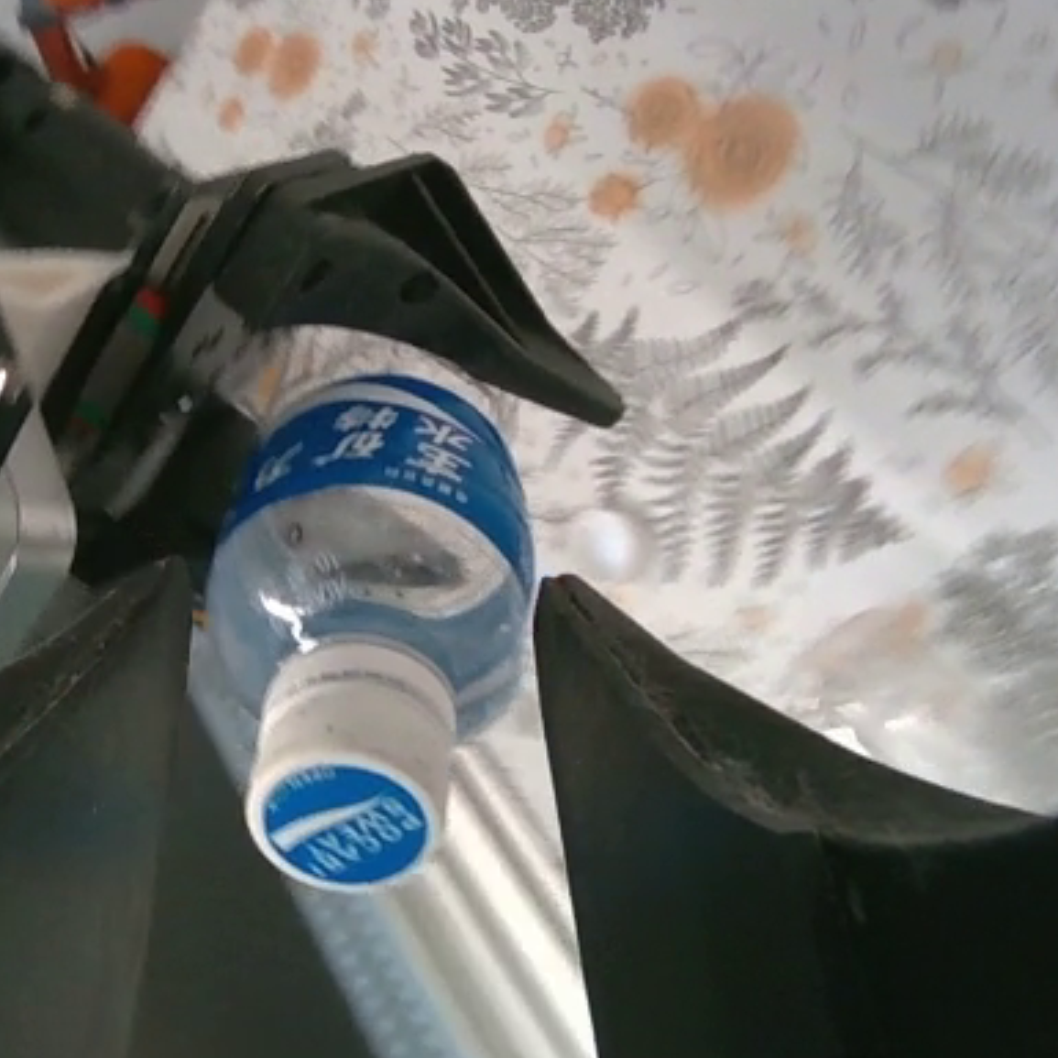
For a 2 inches opening, is the blue label at (342, 825) narrow enough? Answer yes or no.
Answer:
yes
how far away is the blue-labelled bottle from the camera in this shot
Answer:
7.0 inches
What's the distance to the blue label at (342, 825) from the camera position?
Answer:
6.2 inches
